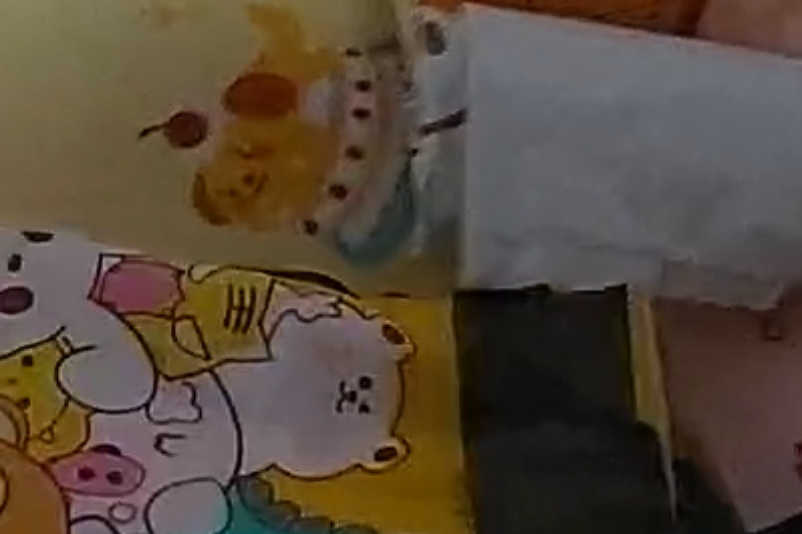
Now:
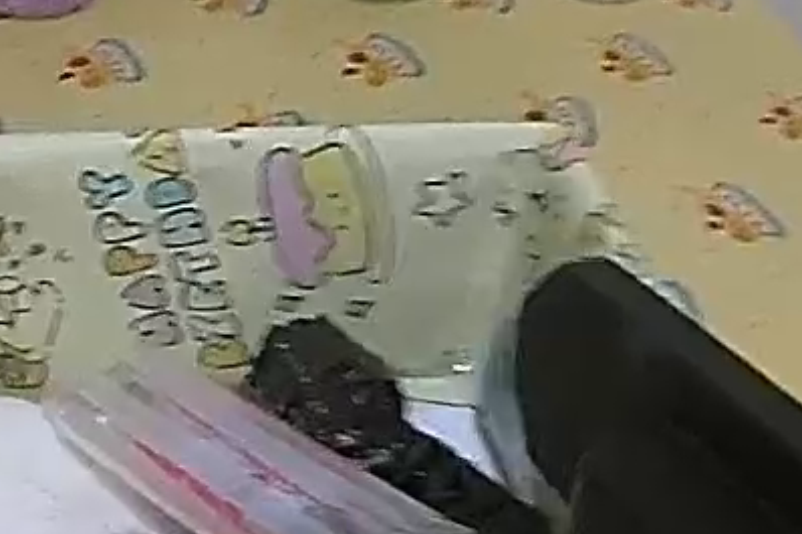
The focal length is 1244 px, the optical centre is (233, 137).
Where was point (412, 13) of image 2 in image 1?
out of view
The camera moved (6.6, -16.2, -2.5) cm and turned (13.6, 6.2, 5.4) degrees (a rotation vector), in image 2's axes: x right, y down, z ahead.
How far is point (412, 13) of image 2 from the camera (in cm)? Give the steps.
Match in image 1: out of view, so can't triangulate
Depth ≈ 56.2 cm
